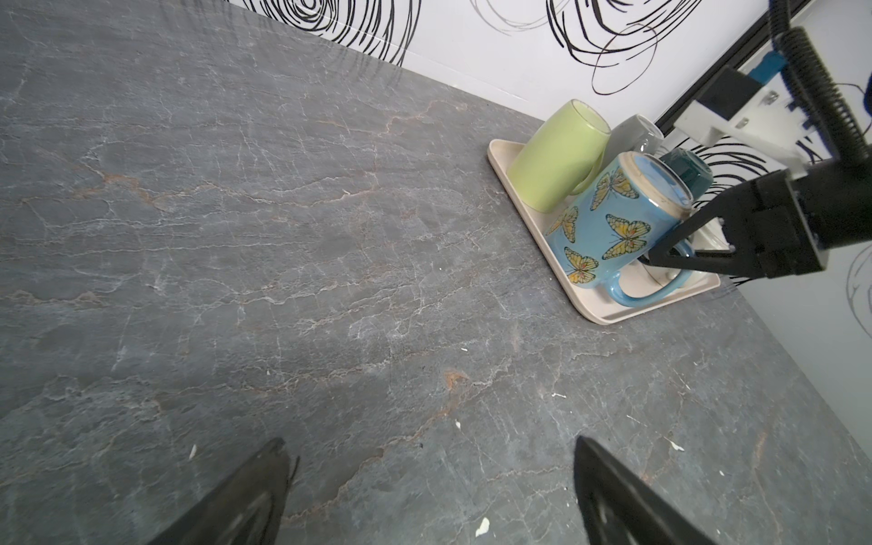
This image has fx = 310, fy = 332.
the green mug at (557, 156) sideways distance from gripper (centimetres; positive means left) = -14.1
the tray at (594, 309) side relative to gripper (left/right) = right
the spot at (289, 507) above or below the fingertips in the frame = below
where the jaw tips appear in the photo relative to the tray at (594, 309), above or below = below
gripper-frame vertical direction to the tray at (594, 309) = down
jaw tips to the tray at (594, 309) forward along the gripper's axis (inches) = 8.8
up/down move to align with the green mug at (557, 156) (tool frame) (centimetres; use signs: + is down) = -4.5
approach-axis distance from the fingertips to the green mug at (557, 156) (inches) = 12.0
